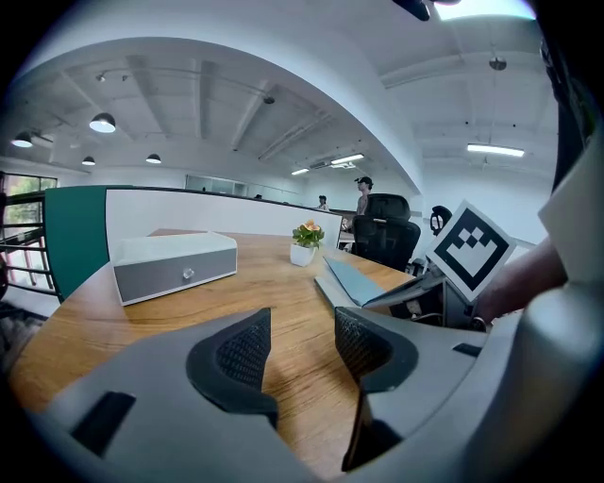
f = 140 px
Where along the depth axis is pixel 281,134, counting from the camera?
392.7 cm
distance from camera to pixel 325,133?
350.2 cm
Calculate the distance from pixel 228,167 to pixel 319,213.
503.5 cm
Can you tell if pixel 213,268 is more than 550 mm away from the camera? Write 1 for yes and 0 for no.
0
